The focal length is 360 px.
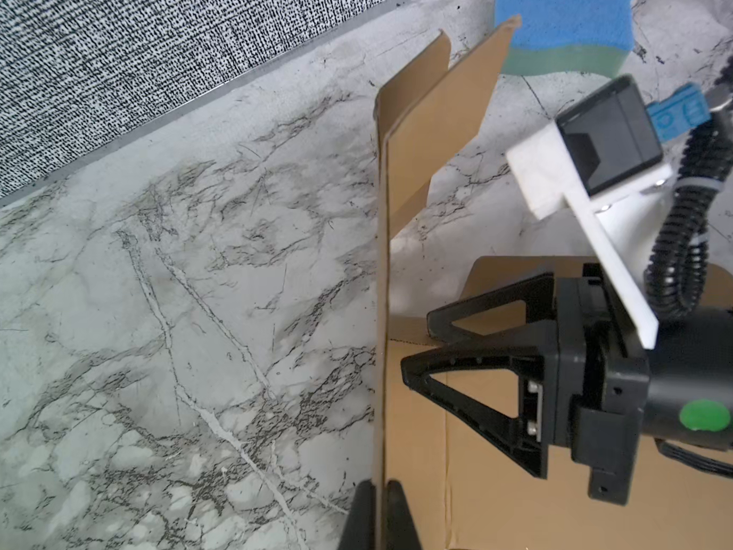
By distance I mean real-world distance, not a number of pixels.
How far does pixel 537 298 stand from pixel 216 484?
0.831ft

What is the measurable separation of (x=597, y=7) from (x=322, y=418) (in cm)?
37.7

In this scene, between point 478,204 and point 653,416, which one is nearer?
point 653,416

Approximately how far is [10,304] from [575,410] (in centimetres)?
45.2

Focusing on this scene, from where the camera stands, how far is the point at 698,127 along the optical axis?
0.119 metres

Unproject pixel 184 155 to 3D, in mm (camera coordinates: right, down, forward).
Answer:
(-174, -105, 355)

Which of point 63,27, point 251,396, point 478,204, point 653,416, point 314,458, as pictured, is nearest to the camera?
point 653,416

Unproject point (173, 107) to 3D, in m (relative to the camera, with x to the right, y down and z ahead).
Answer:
(-0.205, -0.166, 0.400)

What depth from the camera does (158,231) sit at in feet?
1.095

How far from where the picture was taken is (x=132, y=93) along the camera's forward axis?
37.7 centimetres

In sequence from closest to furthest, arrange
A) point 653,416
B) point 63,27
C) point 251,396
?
1. point 653,416
2. point 251,396
3. point 63,27

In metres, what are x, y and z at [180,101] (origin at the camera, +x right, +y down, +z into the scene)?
(-0.197, -0.171, 0.399)

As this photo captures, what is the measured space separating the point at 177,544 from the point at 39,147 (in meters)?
0.381

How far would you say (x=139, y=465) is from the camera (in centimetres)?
27.2

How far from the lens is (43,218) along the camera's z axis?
14.09 inches

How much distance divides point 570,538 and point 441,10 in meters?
0.427

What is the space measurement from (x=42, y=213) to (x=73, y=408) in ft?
0.609

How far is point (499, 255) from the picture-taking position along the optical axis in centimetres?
27.9

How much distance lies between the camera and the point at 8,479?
0.284m

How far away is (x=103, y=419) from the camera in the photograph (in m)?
0.287

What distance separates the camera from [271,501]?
250mm

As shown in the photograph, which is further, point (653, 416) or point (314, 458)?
point (314, 458)

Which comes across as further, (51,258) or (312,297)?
(51,258)
